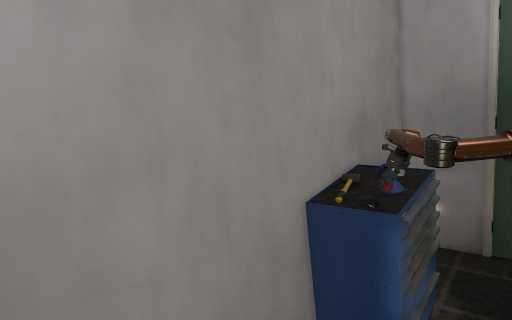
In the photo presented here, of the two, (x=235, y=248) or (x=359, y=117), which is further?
(x=359, y=117)

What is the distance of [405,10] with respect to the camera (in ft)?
9.585

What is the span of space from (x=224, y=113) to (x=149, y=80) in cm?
35.0

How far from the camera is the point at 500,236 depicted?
9.732 feet

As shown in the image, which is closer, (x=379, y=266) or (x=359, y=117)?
(x=379, y=266)

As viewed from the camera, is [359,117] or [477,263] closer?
[359,117]

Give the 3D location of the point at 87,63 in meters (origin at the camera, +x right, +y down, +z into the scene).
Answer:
(-0.436, -0.250, 1.019)

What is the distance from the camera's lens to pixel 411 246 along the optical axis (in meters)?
1.883

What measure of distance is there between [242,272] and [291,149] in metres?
0.606

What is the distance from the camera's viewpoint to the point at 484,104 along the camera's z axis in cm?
278.8

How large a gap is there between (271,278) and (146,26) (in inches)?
46.43

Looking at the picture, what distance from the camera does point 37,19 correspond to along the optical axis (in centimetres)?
91.5

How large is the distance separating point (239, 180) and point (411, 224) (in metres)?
0.904

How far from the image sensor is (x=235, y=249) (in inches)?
61.16

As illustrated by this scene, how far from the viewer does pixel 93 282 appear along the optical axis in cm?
106.8

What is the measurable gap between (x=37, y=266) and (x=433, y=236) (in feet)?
6.287

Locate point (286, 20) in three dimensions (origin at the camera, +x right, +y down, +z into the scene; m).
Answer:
(0.136, -0.621, 1.752)

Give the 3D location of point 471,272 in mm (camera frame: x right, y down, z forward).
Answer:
(1573, 821, 2874)

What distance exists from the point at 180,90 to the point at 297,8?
33.18 inches

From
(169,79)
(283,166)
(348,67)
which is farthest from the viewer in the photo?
(348,67)

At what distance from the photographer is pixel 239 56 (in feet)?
4.941

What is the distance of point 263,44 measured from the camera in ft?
5.331

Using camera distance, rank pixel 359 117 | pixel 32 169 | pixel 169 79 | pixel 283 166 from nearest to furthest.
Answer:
pixel 32 169 < pixel 169 79 < pixel 283 166 < pixel 359 117
